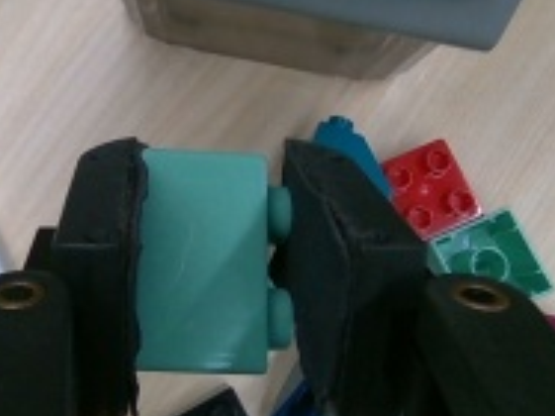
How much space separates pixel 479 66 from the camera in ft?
0.924

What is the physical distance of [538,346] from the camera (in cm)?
6.9

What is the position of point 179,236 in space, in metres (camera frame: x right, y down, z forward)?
(-0.015, 0.004, 0.094)

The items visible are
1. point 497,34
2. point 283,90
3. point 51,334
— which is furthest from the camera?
point 283,90

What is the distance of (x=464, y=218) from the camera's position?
0.806 feet

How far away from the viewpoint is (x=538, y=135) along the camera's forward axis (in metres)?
0.279

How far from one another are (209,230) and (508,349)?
0.043m

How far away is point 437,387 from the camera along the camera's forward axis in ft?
0.249

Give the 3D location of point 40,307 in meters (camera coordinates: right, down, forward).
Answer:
(-0.025, 0.011, 0.066)

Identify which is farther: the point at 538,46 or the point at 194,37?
the point at 538,46

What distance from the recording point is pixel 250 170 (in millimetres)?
98

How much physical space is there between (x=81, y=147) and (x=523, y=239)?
6.54 inches

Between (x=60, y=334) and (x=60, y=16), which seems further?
(x=60, y=16)

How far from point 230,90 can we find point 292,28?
56 millimetres

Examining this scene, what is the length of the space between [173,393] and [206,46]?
0.442 feet

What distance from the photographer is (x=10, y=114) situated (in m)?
0.249

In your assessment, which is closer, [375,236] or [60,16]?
[375,236]

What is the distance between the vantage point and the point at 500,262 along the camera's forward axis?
9.61 inches

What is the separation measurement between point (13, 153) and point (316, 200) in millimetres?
193

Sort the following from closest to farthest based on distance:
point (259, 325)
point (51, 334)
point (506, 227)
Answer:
point (51, 334)
point (259, 325)
point (506, 227)

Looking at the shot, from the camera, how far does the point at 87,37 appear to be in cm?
26.0

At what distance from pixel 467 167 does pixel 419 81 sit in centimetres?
4.0

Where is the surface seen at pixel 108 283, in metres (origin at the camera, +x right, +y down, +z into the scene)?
(-0.020, 0.009, 0.075)
